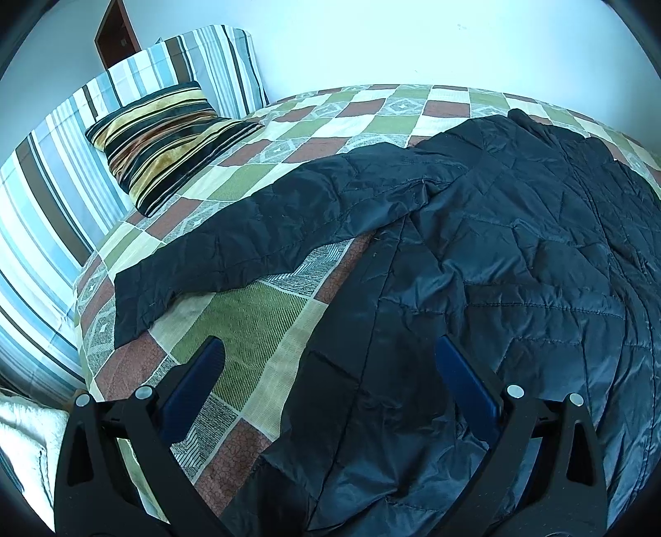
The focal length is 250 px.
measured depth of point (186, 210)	0.386 metres.
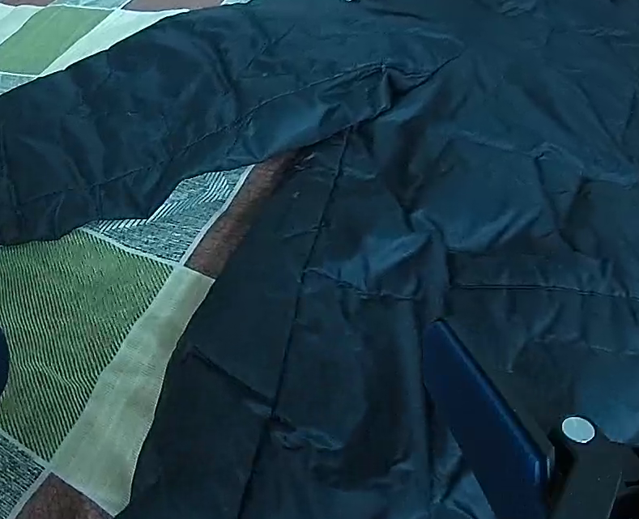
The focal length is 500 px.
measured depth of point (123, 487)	0.159 metres.
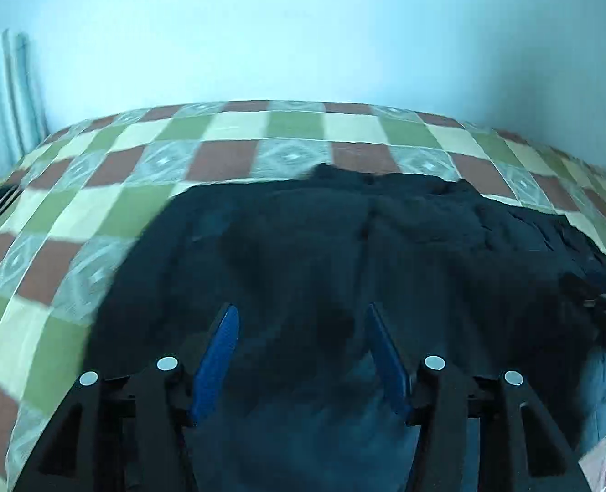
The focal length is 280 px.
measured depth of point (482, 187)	0.347 metres.
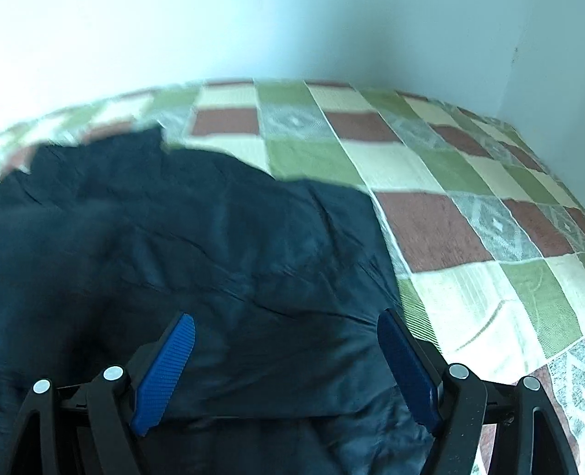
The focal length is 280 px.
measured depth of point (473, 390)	0.057 metres.
